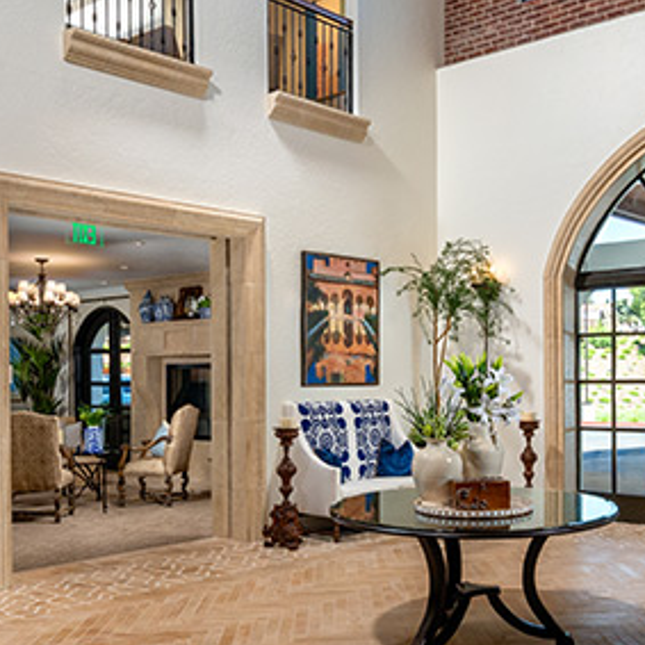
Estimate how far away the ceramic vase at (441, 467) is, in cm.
541.0
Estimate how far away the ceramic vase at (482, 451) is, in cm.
534.8
